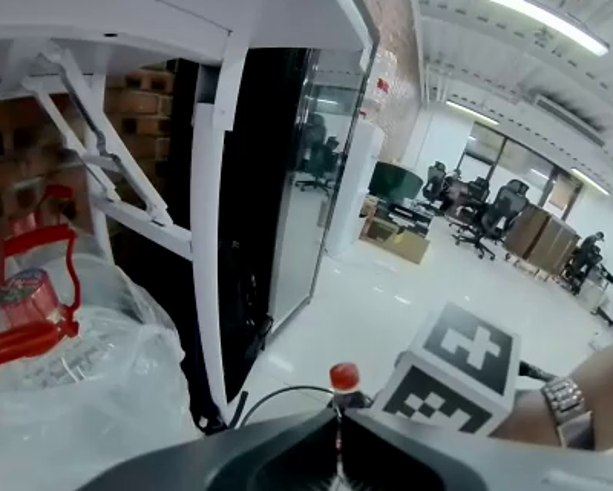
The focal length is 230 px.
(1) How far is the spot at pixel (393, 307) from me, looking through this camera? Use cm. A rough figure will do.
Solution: roughly 114cm
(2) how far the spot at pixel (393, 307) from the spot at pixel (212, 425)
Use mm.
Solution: roughly 1004mm
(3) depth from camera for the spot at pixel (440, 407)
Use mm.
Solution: roughly 90mm
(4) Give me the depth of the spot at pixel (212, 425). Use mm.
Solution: roughly 403mm
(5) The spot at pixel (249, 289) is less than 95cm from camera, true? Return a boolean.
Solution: true
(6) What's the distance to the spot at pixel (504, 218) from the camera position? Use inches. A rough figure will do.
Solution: roughly 94in
